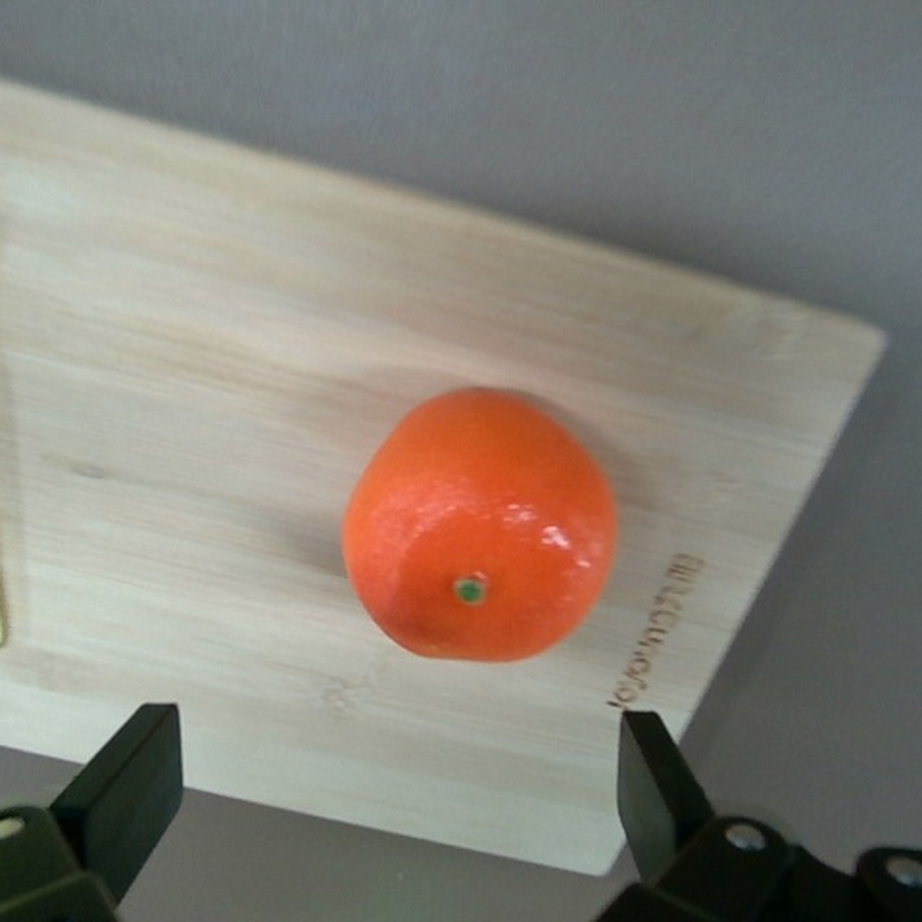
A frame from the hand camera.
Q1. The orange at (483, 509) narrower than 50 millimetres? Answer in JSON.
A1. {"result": false}

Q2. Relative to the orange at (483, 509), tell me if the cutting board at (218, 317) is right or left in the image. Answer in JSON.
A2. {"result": "left"}

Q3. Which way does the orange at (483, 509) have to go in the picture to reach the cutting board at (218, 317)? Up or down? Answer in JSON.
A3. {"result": "up"}

